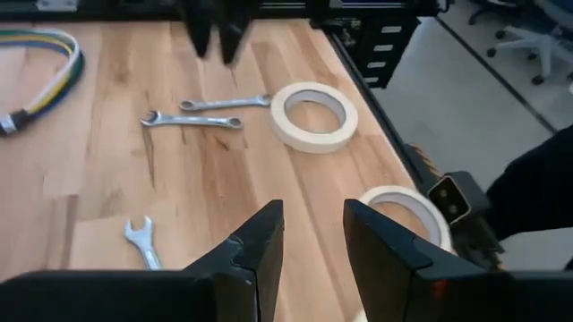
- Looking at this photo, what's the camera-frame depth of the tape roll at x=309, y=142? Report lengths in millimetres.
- About 341 mm.
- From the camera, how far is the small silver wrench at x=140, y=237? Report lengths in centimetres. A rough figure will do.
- Looks like 26 cm.
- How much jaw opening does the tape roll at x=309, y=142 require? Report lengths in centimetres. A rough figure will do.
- Around 11 cm across.
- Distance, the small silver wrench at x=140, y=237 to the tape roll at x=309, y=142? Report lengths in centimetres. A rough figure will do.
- Roughly 20 cm in a straight line.
